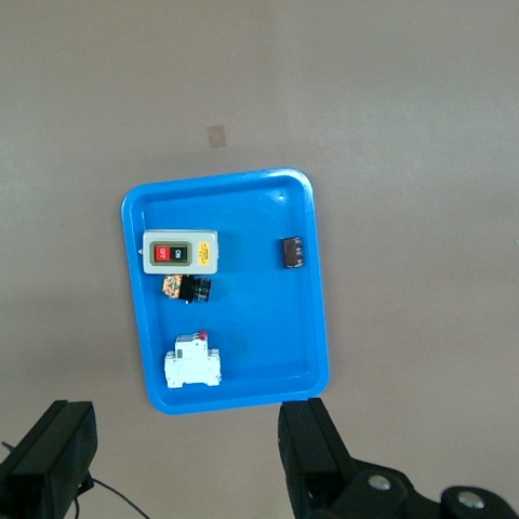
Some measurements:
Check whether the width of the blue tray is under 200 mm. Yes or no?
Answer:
no
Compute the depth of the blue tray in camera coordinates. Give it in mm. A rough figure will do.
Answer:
621 mm
